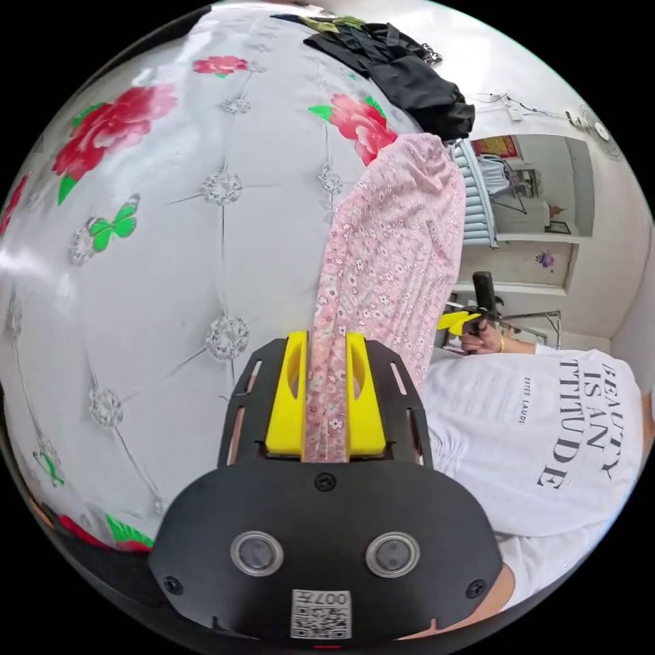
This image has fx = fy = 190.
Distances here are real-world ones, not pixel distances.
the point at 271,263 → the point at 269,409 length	0.093 metres
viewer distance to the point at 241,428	0.064 metres
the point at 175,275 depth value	0.086 metres
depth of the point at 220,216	0.096 metres
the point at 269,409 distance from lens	0.072 metres
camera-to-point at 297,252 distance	0.133 metres
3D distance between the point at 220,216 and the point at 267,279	0.053 metres
